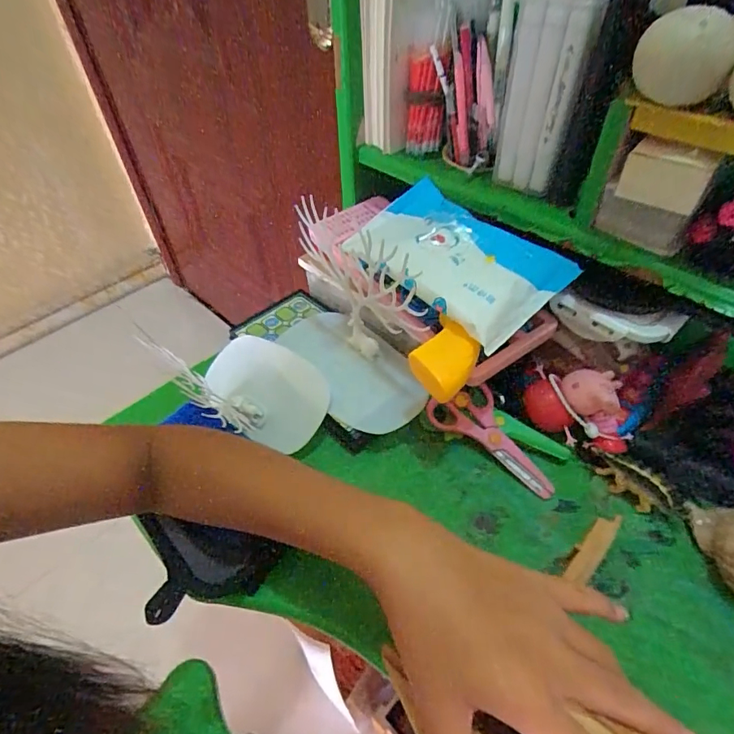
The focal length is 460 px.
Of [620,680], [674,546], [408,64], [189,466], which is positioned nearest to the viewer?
[620,680]

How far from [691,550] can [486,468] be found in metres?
0.156

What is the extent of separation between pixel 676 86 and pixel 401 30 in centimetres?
24.2

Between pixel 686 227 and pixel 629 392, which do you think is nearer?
pixel 686 227

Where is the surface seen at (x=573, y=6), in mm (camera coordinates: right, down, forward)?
(141, -246, 313)

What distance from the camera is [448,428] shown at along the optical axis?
0.404 m

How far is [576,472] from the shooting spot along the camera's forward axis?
1.277 feet

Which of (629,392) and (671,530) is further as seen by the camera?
(629,392)

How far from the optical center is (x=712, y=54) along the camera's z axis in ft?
0.853

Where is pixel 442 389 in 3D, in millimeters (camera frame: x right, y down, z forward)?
(56, 17, 342)

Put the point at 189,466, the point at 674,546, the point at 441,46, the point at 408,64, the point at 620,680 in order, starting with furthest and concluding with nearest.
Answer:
the point at 408,64 > the point at 441,46 > the point at 674,546 > the point at 189,466 > the point at 620,680

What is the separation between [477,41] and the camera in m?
0.365

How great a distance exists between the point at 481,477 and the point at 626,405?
153mm

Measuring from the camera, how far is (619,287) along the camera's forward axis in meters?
0.350

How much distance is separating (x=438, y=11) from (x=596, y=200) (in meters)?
0.202

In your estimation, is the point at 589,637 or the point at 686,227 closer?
the point at 589,637

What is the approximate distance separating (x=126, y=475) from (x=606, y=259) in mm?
376

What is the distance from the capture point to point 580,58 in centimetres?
32.8

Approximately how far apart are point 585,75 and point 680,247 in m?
0.142

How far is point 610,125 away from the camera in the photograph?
31.6 cm

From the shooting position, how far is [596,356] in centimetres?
41.3

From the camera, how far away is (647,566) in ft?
1.111

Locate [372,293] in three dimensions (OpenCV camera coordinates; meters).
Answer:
(0.004, -0.062, 0.386)
